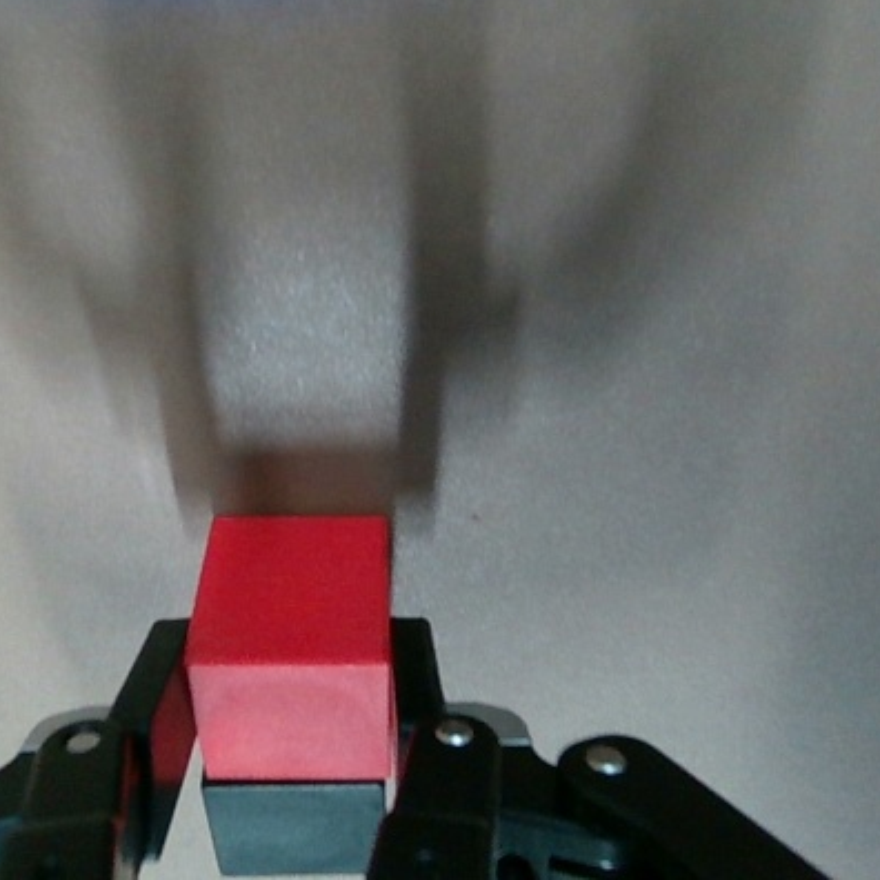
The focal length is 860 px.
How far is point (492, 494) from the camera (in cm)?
17.3
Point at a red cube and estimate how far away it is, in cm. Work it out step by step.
Pixel: (290, 630)
Opposite edges: (290, 518), (290, 778)
Size in pixels = 778 − 518 = 260 px
Actual size ≈ 4.5 cm
Distance = focal length × actual size ÷ size in pixels = 860 × 4.5 ÷ 260 = 14.9 cm
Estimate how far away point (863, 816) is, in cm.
22.7
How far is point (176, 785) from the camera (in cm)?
13.9
